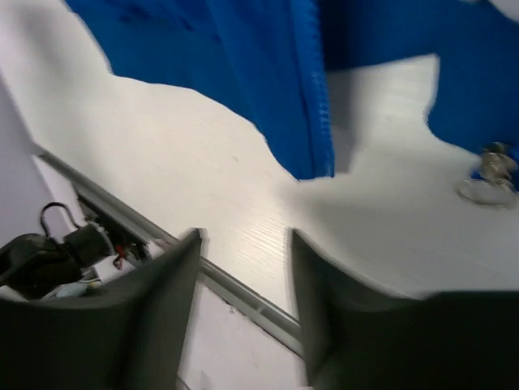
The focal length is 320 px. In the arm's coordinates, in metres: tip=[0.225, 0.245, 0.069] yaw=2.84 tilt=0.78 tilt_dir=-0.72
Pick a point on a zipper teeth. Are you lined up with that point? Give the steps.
Zipper teeth: at (323, 106)
Going straight down, the gripper lands at: (314, 187)
Gap right in the image ≈ 0.013 m
Gap up in the image ≈ 0.055 m
Image right, in the arm's axes = (cos(yaw), sin(yaw)) = (cos(2.84), sin(2.84)) = (-0.955, 0.297)
Image up, in the arm's axes = (-sin(yaw), cos(yaw)) = (-0.297, -0.955)
Move = gap right × image right + gap up × image up = 0.013 × (-0.955, 0.297) + 0.055 × (-0.297, -0.955) = (-0.029, -0.049) m
New position = tip + move = (0.225, 0.245) + (-0.029, -0.049) = (0.196, 0.196) m
Length of the move = √((-0.029)² + (-0.049)²) = 0.057 m
Lined up (within 0.02 m)? 0.057 ≥ 0.02, so no
